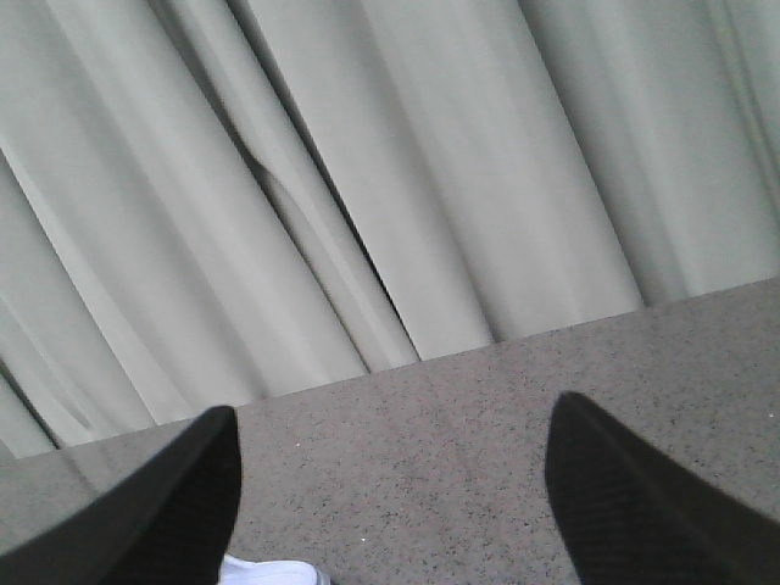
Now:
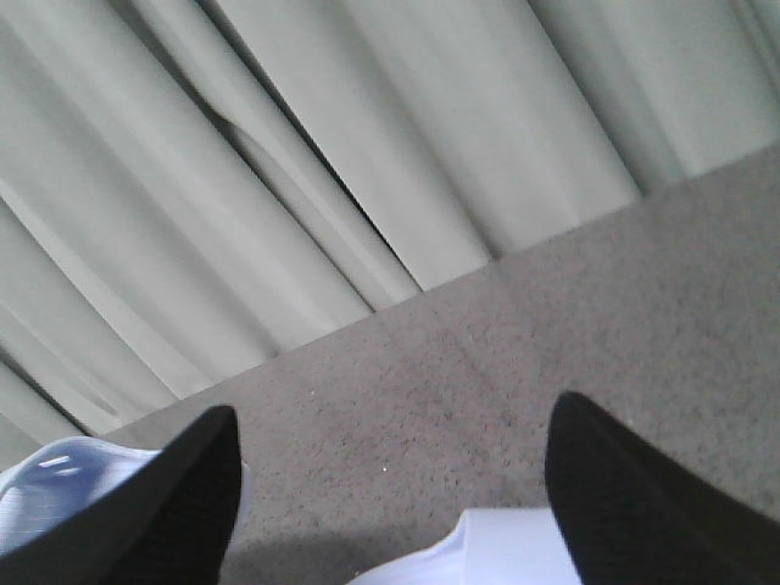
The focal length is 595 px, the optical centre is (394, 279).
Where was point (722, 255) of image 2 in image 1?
[716, 382]
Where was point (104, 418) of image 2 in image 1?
[76, 430]
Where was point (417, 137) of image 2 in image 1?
[440, 214]
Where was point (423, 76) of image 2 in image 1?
[455, 160]
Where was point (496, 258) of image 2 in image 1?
[497, 341]
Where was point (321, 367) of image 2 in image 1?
[309, 419]
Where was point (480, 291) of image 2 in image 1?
[478, 371]
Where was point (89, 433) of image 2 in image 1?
[59, 444]
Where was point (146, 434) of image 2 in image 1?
[117, 455]
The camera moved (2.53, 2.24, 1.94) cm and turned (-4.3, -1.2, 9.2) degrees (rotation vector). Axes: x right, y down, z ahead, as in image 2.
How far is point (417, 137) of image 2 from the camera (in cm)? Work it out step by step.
Match in image 1: (440, 214)
Lens distortion: small
With the camera's turn undone = (440, 214) rotated by (4.3, 1.2, -9.2) degrees = (438, 161)
Parallax in y = 161 − 137 = 24 px
Pixels from centre = 161 − 279 = -118 px
Depth = (focal length × move down − pixels from centre × move ahead) ÷ parallax = (595 × 2.24 − (-118) × 1.94) ÷ 24 = (1332.8 − (-228.92)) ÷ 24 = 1561.72 ÷ 24 = 65.1 cm
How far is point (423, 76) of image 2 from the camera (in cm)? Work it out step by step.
Match in image 1: (455, 160)
Lens distortion: small
With the camera's turn undone = (455, 160) rotated by (4.3, 1.2, -9.2) degrees = (445, 103)
Parallax in y = 103 − 76 = 27 px
Pixels from centre = 103 − 279 = -176 px
Depth = (focal length × move down − pixels from centre × move ahead) ÷ parallax = (595 × 2.24 − (-176) × 1.94) ÷ 27 = (1332.8 − (-341.44)) ÷ 27 = 1674.24 ÷ 27 = 62.0 cm
